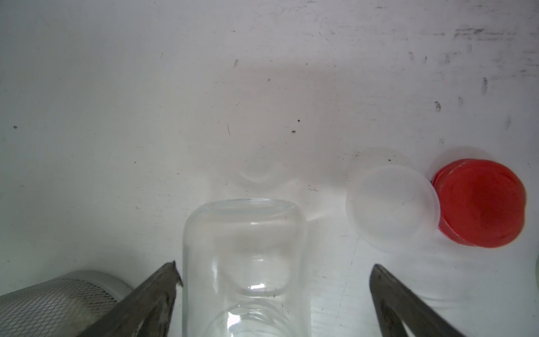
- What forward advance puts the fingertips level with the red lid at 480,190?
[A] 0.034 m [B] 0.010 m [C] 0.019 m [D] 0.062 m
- D
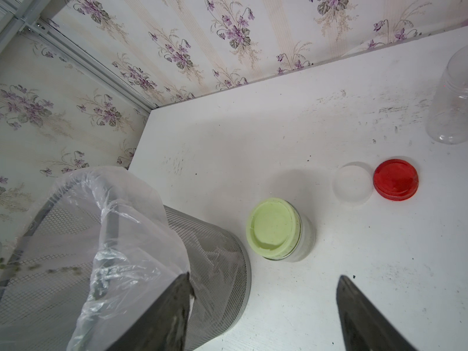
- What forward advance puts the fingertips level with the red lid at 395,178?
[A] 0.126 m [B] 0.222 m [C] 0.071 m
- B
